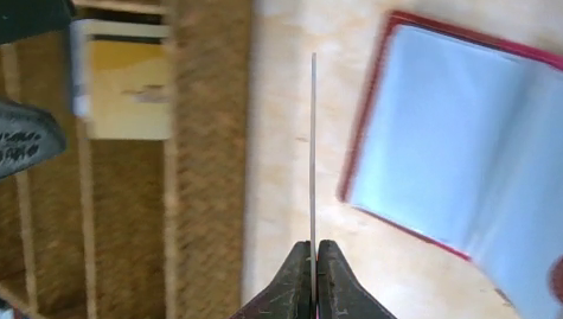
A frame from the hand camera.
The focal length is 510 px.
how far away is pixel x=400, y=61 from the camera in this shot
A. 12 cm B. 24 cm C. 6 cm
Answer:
B.
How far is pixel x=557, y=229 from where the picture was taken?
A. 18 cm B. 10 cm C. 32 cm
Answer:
A.
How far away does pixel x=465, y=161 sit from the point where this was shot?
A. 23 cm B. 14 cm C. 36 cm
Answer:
A.
